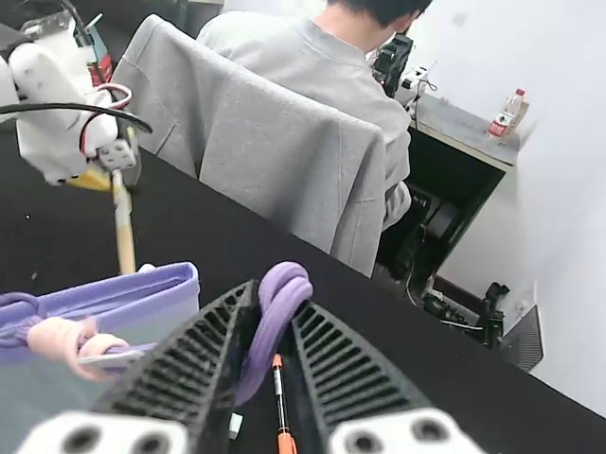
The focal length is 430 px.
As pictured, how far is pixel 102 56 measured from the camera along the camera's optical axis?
1.805 m

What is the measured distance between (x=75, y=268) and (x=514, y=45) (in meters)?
1.930

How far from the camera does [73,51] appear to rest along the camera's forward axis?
305 millimetres

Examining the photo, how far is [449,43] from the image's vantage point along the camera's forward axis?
6.288 ft

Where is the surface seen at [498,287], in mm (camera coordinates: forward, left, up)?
(1982, -933, -306)

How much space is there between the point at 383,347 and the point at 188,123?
20.20 inches

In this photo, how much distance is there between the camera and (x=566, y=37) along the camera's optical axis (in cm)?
170.0

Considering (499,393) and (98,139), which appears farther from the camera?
(499,393)

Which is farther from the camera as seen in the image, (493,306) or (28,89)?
(493,306)

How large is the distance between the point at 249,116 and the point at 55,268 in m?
0.374

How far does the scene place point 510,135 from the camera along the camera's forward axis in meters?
1.886

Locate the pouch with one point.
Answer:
[104, 288]

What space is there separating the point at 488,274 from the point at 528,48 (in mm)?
1002

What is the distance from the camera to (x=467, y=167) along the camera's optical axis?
1.914 m

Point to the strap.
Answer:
(279,288)

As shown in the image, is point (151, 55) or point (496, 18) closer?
point (151, 55)

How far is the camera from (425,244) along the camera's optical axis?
217.8 cm

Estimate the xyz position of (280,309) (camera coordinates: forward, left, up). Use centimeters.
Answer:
(11.8, 0.5, -2.5)

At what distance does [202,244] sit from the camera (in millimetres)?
591
